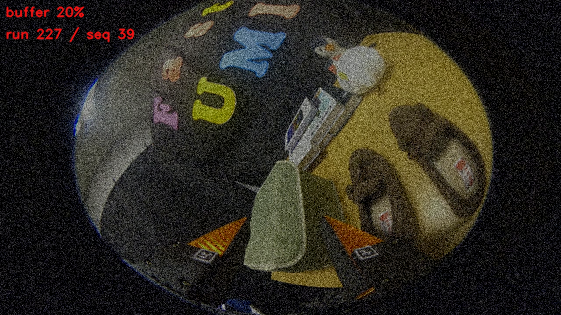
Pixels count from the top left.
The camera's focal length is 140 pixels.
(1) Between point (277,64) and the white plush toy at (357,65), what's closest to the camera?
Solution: Looks like the white plush toy at (357,65).
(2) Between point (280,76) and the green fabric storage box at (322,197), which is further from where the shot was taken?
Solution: It's point (280,76).
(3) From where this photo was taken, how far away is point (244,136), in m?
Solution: It's roughly 0.922 metres from the lens.
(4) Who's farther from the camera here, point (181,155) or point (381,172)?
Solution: I'd go with point (181,155).
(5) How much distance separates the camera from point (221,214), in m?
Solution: That's 0.874 metres.
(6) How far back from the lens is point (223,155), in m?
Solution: It's 1.035 metres away.
